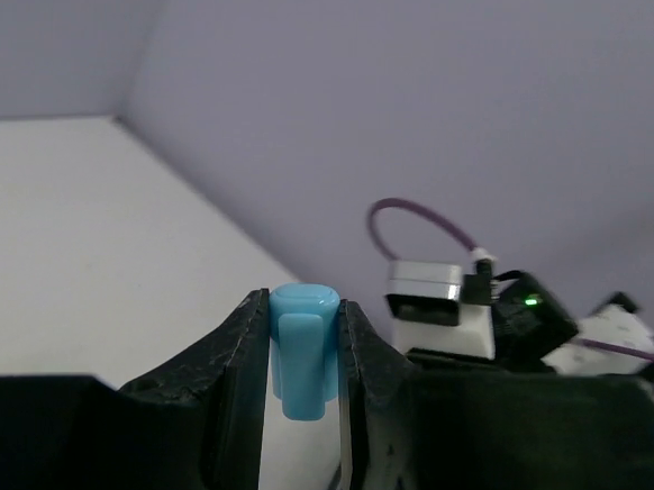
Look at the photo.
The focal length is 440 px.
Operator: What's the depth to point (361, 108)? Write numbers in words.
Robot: Seventy centimetres.
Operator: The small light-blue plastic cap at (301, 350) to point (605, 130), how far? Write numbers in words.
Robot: Sixty-two centimetres.
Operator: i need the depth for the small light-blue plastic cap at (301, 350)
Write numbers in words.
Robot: Fourteen centimetres.
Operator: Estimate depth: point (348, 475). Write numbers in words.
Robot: Eight centimetres.
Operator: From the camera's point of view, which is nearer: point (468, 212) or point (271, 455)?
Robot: Point (271, 455).
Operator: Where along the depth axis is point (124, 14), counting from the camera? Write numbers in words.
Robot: Seventy-two centimetres.
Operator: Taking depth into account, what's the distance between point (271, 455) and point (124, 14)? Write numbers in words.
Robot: Seventy-one centimetres.
